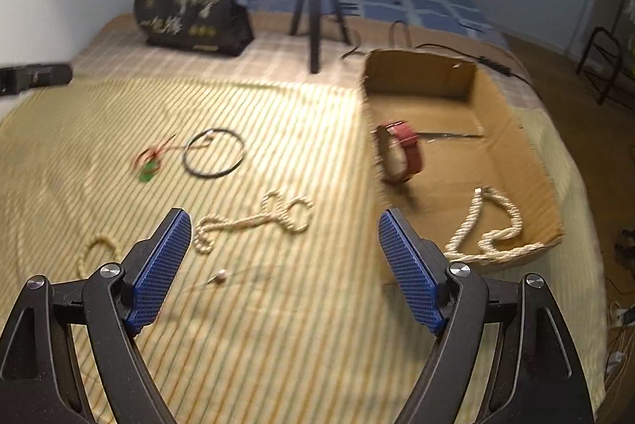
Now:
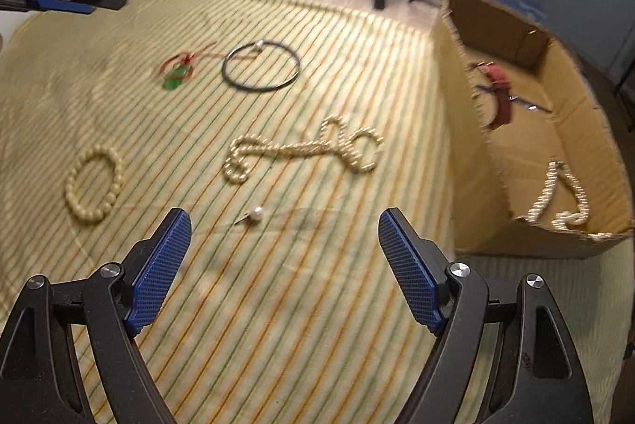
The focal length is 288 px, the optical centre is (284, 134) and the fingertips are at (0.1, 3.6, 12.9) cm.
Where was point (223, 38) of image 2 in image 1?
[181, 129]
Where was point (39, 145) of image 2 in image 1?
[48, 235]
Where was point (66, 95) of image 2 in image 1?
[61, 189]
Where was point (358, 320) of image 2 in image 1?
[306, 341]
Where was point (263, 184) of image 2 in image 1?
[224, 252]
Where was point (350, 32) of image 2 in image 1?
[286, 106]
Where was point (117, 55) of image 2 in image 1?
[98, 151]
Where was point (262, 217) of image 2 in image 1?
[226, 276]
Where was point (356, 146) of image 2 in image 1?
[292, 213]
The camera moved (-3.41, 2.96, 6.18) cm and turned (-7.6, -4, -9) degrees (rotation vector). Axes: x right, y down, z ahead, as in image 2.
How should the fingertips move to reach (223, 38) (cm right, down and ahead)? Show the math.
In image 1: (181, 129)
Lens distortion: too large to triangulate
Depth by eye ~ 28.1 cm
Right of the camera ~ -6.3 cm
Down from the camera ~ -9.8 cm
From the fingertips = (right, down, depth) - fingertips = (-6.3, -9.8, 28.1) - (0.1, 3.6, 12.9) = (-6.4, -13.4, 15.2) cm
Between the fingers? no
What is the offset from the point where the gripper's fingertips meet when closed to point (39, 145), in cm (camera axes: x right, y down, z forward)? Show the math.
In image 1: (48, 235)
Lens distortion: too large to triangulate
Depth by eye ~ 19.7 cm
Right of the camera ~ -23.0 cm
Down from the camera ~ 1.1 cm
From the fingertips = (right, down, depth) - fingertips = (-23.0, 1.1, 19.7) - (0.1, 3.6, 12.9) = (-23.1, -2.5, 6.8) cm
Between the fingers? no
